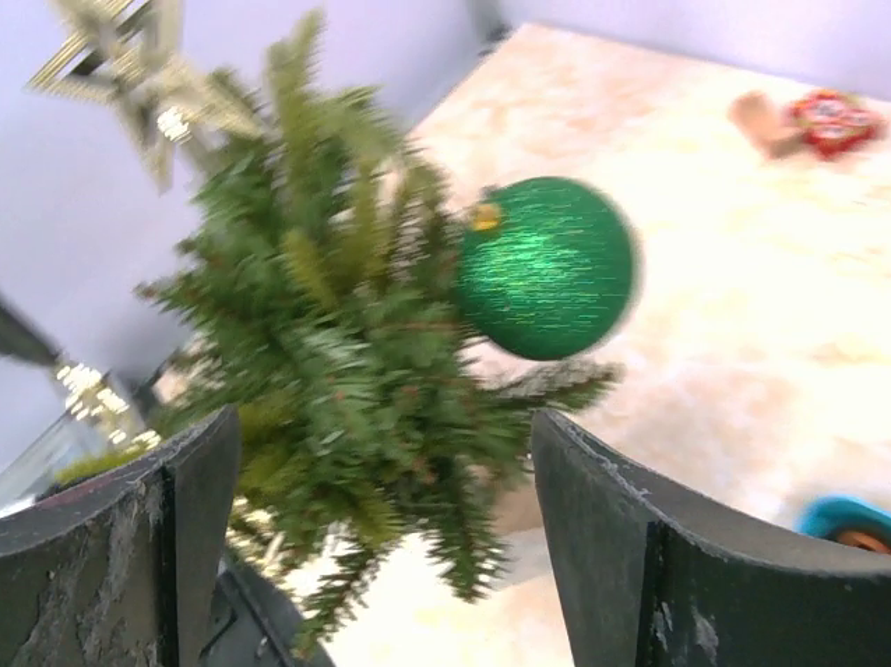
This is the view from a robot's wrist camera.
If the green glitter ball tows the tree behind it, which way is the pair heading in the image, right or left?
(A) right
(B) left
(A)
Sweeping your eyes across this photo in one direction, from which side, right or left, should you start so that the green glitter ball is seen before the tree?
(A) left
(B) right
(B)
